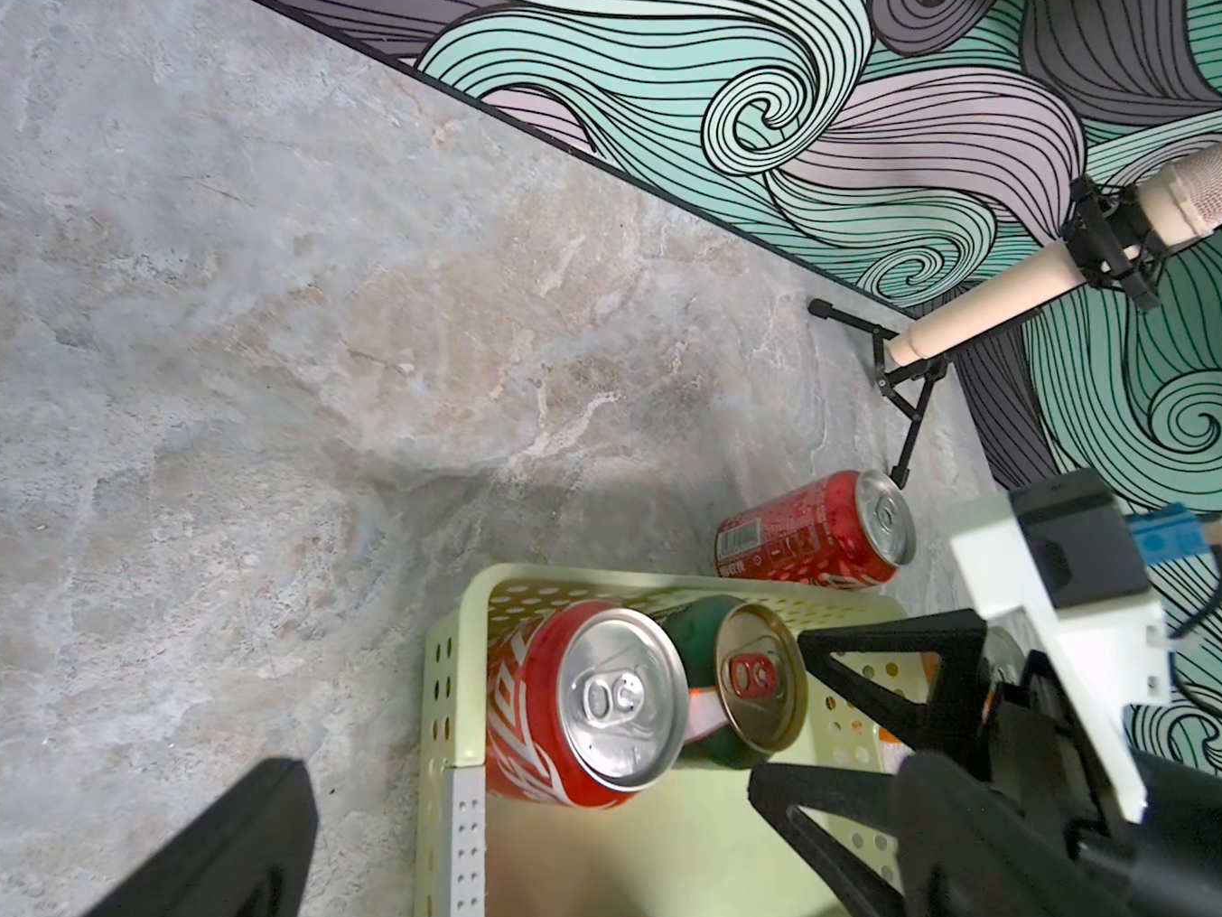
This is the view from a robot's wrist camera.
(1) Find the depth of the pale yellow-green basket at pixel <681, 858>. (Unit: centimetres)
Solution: 32.3 centimetres
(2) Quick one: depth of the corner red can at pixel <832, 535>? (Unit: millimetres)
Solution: 341 millimetres
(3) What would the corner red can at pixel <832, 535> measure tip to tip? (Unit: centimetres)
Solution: 11.9 centimetres
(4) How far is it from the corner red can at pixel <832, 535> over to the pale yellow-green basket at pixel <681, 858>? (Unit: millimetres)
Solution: 182 millimetres
